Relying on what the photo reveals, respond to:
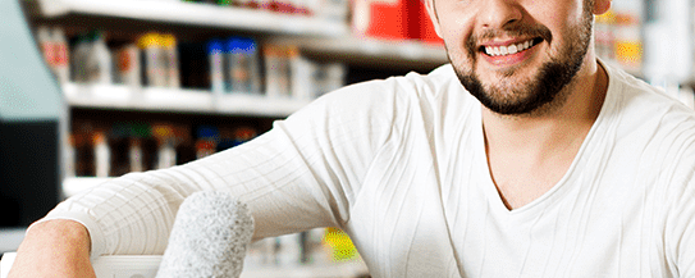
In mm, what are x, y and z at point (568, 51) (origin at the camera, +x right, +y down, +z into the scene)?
(273, -107, 1631)

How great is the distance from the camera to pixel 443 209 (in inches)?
67.4

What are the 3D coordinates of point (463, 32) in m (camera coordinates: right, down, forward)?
(0.14, -0.13, 1.60)

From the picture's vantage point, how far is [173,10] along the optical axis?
11.7 feet

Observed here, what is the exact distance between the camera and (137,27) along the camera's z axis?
3917mm

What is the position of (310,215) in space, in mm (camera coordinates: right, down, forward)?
(-54, 112, 1860)

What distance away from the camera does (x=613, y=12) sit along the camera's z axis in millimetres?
5314

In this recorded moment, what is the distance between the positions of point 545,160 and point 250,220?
1.61 ft

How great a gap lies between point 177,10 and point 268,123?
0.73 meters

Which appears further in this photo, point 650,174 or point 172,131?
point 172,131

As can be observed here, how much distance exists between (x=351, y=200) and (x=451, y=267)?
22 cm

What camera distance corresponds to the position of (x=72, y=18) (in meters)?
3.66

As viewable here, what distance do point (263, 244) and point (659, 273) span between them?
2.32 metres

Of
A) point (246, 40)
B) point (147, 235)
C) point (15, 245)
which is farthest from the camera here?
point (246, 40)

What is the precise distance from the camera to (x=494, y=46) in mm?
1591

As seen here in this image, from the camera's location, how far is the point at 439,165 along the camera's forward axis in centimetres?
175

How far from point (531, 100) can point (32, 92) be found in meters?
1.86

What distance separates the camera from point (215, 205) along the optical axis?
4.36ft

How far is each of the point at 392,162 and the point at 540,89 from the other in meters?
0.26

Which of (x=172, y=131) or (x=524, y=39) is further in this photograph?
(x=172, y=131)

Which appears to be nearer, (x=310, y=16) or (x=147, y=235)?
(x=147, y=235)

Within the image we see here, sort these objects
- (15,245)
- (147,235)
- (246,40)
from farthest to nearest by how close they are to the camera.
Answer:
(246,40), (15,245), (147,235)

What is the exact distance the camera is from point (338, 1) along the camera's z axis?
13.6ft
